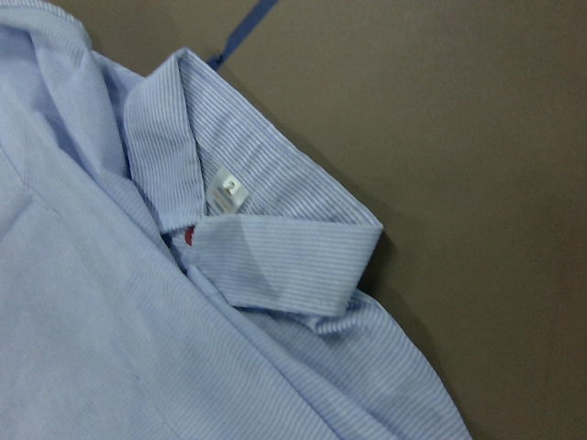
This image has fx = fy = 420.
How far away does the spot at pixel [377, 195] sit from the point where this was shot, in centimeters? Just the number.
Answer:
20.8
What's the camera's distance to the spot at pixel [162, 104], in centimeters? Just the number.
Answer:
25.2
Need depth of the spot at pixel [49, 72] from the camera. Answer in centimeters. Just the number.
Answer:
29.2
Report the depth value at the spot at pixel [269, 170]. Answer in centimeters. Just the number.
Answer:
22.6
